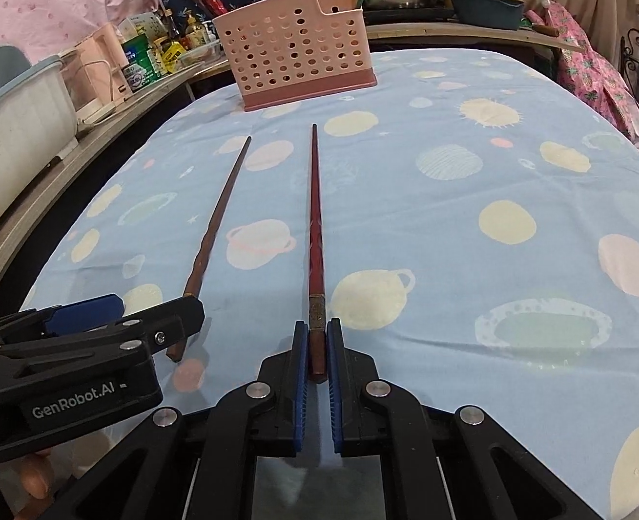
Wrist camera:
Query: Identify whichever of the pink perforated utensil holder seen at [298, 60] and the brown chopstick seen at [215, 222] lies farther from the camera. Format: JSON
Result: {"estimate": "pink perforated utensil holder"}
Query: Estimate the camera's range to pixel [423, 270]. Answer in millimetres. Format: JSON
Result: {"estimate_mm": 140}
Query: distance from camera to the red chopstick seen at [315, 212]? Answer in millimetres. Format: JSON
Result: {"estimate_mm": 183}
